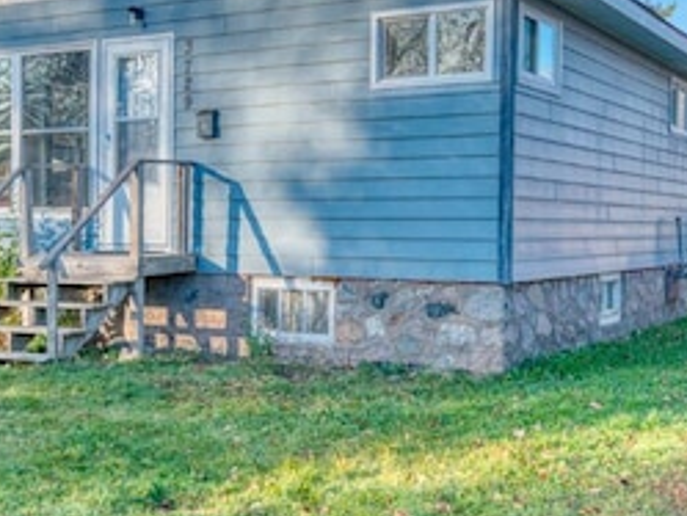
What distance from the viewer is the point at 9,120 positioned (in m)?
10.4

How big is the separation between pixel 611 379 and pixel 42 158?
605 centimetres

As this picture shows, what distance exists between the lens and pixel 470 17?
8.22 m

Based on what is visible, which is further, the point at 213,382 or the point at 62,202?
the point at 62,202

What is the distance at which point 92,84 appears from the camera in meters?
9.85

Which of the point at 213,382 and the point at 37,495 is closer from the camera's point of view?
the point at 37,495

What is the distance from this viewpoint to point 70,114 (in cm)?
1004

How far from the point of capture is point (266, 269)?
9.16 m

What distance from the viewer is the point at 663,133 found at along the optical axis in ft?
40.8

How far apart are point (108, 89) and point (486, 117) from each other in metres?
3.94

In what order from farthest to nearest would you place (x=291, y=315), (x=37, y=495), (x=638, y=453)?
1. (x=291, y=315)
2. (x=638, y=453)
3. (x=37, y=495)

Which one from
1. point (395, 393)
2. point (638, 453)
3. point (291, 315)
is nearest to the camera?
point (638, 453)

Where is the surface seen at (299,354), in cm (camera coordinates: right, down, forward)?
(-42, 89, 910)

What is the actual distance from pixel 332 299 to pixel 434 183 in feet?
4.76

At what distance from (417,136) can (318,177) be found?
0.99m

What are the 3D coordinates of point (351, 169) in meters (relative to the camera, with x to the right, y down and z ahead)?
(0.06, -0.78, 8.68)

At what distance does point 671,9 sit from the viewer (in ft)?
150

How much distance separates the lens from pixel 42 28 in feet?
33.3

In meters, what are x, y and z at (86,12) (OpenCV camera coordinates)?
(-2.64, -2.53, 9.89)

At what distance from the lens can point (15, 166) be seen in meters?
10.3

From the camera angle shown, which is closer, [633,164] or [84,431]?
[84,431]

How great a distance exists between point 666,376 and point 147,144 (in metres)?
5.21

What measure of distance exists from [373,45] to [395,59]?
0.23 meters
